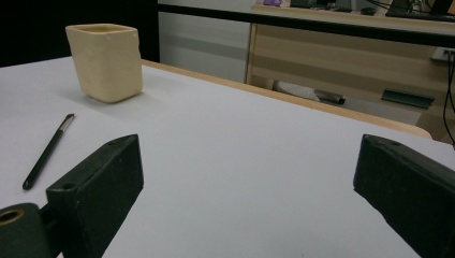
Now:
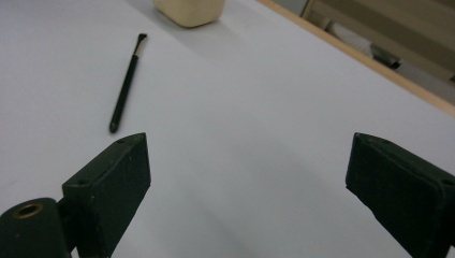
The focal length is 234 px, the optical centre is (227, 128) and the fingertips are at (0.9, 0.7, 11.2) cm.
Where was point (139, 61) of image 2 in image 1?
[63, 133]
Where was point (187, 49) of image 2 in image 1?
[110, 118]
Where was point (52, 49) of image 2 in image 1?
out of view
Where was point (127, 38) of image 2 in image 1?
[54, 119]
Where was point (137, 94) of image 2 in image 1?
[57, 156]
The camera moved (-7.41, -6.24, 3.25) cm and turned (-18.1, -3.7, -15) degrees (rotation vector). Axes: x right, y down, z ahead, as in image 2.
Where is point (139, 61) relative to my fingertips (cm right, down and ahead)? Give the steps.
In image 1: (63, 133)
Lens distortion: small
Corrected for the turn = (63, 133) rotated by (18.1, 3.7, 15) degrees = (88, 16)
Disparity in x = 88 - 139 = -51 px
Pixels from centre = 88 - 227 = -139 px
Depth = (focal length * move right - pixels from centre * move ahead) / disparity = (234 * (-7.41) - (-139) * 3.25) / (-51) = (-1733.94 - (-451.75)) / (-51) = -1282.19 / (-51) = 25.1 cm
Right of the camera = (x - centre x) * depth / focal length = (139 - 227) * 25.1 / 234 = -9.4 cm
Down from the camera = (y - centre y) * depth / focal length = (61 - 128) * 25.1 / 234 = -7.2 cm
From the fingertips = (right, down, depth) - fingertips = (-9.4, -7.2, 25.1) - (0.9, 0.7, 11.2) = (-10.3, -7.9, 13.9) cm
If I closed now, would that point be between the fingertips? no
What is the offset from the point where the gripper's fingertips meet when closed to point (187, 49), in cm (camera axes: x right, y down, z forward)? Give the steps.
In image 1: (110, 118)
Lens distortion: small
Corrected for the turn = (110, 118) rotated by (18.1, 3.7, 15) degrees = (136, 12)
Disparity in x = 136 - 187 = -51 px
Pixels from centre = 136 - 227 = -91 px
Depth = (focal length * move right - pixels from centre * move ahead) / disparity = (234 * (-7.41) - (-91) * 3.25) / (-51) = (-1733.94 - (-295.75)) / (-51) = -1438.19 / (-51) = 28.2 cm
Right of the camera = (x - centre x) * depth / focal length = (187 - 227) * 28.2 / 234 = -4.8 cm
Down from the camera = (y - centre y) * depth / focal length = (49 - 128) * 28.2 / 234 = -9.5 cm
From the fingertips = (right, down, depth) - fingertips = (-4.8, -9.5, 28.2) - (0.9, 0.7, 11.2) = (-5.7, -10.2, 17.0) cm
If I closed now, would that point be between the fingertips? no
